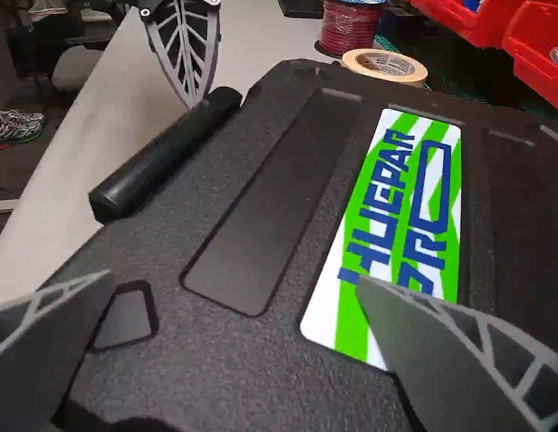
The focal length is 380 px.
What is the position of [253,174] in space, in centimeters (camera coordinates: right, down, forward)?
(-1.0, -1.7, 15.2)

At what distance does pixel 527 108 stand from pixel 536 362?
1.712 ft

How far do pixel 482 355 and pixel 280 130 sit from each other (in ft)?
0.434

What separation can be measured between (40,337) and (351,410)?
0.073 m

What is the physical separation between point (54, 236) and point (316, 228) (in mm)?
224

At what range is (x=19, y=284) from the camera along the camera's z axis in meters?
0.230

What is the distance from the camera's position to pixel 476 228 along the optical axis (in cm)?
13.8

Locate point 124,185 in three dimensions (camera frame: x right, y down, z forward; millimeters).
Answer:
(-57, -11, 135)

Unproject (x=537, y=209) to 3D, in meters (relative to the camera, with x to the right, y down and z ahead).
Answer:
(0.102, -0.002, 0.146)

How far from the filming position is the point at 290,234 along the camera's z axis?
0.130 meters

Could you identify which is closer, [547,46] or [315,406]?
[315,406]

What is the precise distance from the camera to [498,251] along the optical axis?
130 millimetres

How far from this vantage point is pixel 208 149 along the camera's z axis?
0.161 m

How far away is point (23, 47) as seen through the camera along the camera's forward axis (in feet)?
6.575

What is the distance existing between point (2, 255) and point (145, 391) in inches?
9.14

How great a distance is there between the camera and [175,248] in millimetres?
119

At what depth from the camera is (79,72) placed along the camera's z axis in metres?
1.525

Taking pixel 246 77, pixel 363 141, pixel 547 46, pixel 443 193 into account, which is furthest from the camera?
pixel 246 77

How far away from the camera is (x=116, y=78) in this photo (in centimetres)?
47.0

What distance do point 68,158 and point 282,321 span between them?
0.317 meters

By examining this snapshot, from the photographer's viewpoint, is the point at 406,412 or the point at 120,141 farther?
the point at 120,141

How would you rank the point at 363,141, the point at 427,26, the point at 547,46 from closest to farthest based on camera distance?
the point at 363,141 < the point at 547,46 < the point at 427,26

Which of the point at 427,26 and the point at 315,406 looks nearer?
the point at 315,406
